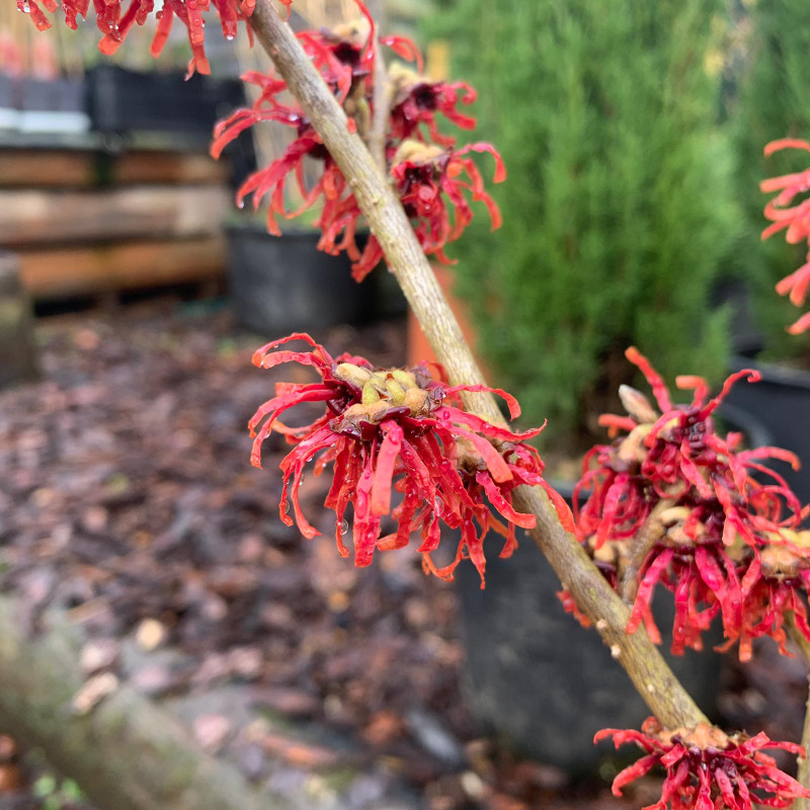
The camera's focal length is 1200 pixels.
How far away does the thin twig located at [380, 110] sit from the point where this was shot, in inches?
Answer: About 9.4 inches.
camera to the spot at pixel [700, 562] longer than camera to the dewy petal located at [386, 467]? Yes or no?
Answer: Yes.
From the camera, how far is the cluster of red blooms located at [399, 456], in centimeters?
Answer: About 20.3 centimeters.
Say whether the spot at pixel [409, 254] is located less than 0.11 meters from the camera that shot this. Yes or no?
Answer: No.
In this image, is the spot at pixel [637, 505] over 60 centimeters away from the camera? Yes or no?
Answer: No.
